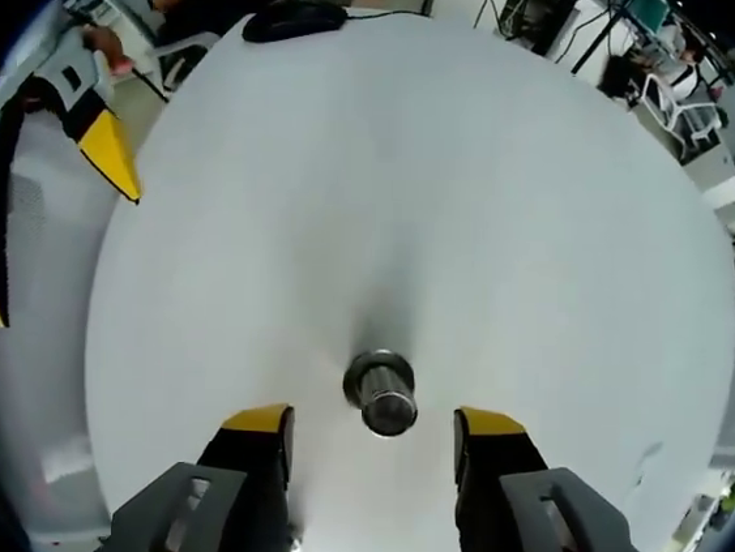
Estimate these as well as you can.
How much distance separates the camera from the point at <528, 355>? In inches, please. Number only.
6.1
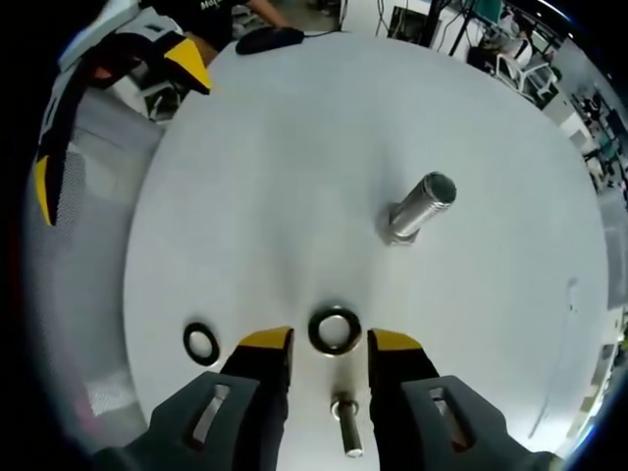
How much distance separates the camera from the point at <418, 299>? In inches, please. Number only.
5.3
